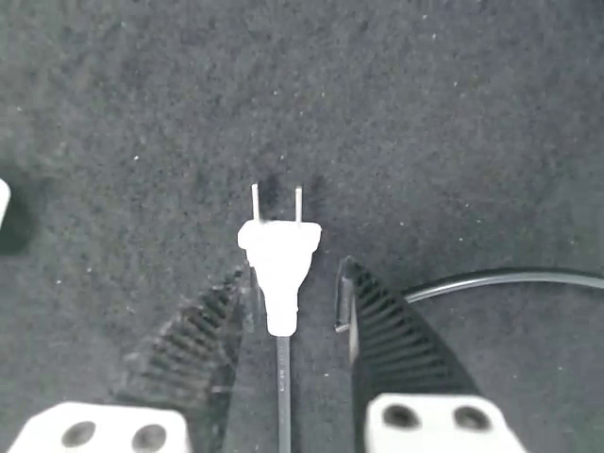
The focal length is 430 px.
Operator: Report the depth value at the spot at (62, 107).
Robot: Around 122 millimetres.
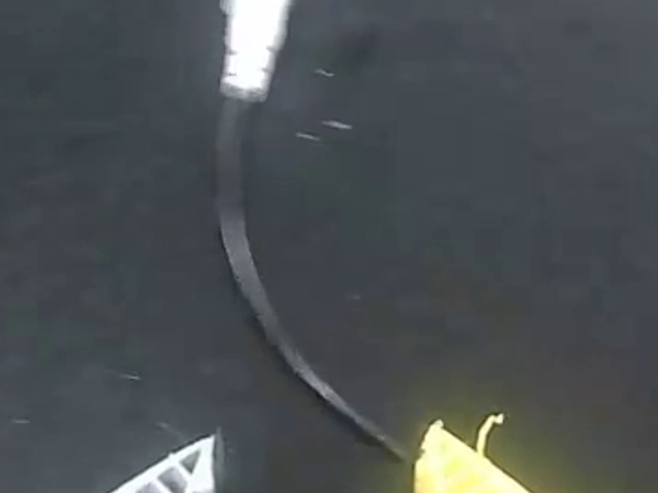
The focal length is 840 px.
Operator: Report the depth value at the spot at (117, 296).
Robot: Around 209 millimetres.
